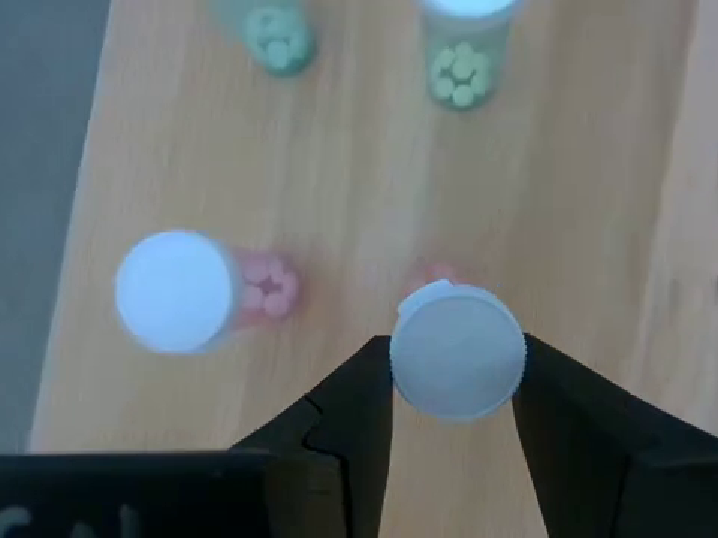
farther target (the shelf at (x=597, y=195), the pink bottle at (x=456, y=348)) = shelf
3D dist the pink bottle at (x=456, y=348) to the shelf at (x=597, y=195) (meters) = 0.092
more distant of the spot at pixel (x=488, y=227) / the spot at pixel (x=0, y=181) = spot at pixel (x=0, y=181)
